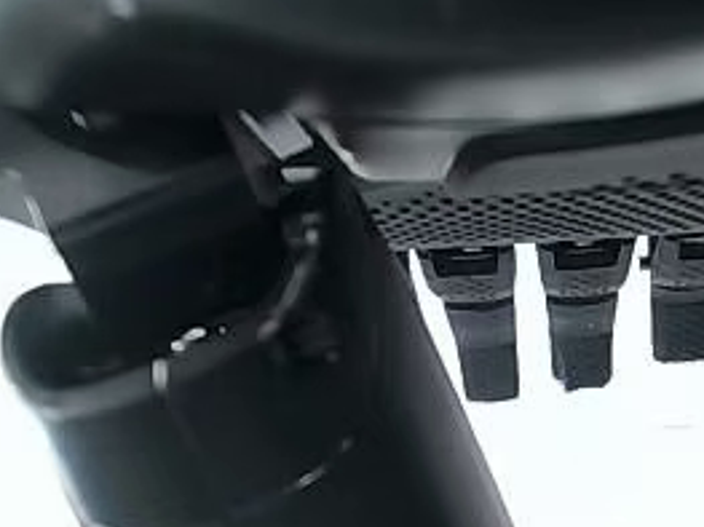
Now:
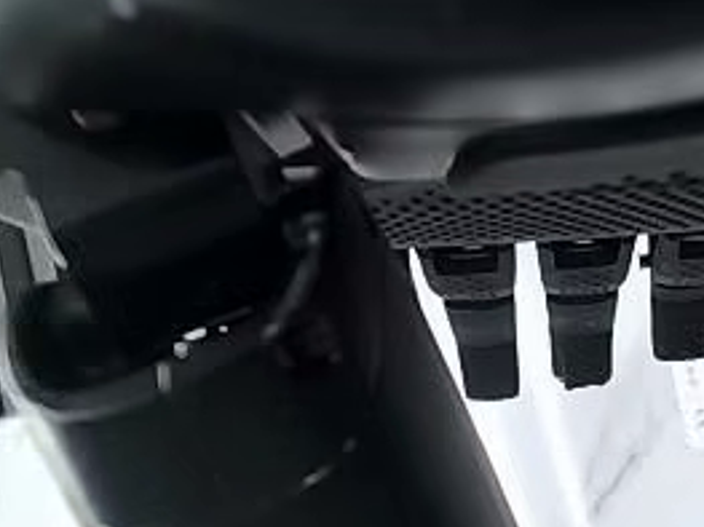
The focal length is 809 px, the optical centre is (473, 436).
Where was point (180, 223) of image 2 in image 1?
on the gripper
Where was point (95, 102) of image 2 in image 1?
on the gripper
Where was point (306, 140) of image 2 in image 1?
on the gripper
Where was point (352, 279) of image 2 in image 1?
on the gripper
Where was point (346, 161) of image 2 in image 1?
on the gripper
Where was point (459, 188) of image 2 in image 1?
on the gripper
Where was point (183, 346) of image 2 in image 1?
on the gripper
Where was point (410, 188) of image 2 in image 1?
on the gripper
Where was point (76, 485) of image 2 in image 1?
on the gripper
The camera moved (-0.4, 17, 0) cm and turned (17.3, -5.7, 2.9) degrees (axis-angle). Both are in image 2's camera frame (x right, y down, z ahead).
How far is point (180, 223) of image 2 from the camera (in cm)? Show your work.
Same point in image 1: it moves with the camera, so can't triangulate
Depth by eye ≈ 5.8 cm
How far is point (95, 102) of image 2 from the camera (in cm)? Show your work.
Same point in image 1: it moves with the camera, so can't triangulate
Depth by eye ≈ 5.4 cm
